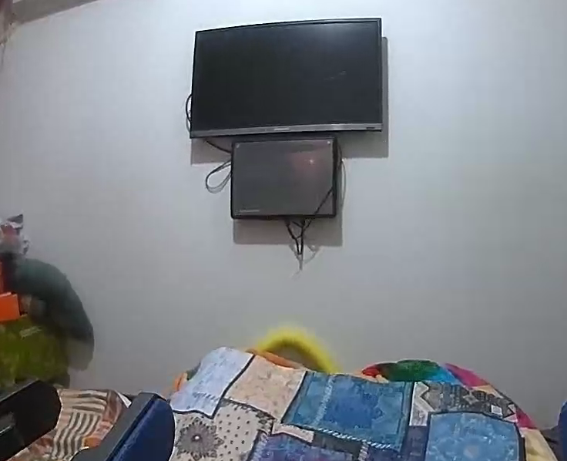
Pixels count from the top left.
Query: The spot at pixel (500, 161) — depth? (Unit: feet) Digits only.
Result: 5.3
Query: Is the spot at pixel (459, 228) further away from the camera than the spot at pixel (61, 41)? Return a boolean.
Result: False
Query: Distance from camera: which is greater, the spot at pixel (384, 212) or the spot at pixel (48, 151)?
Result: spot at pixel (48, 151)
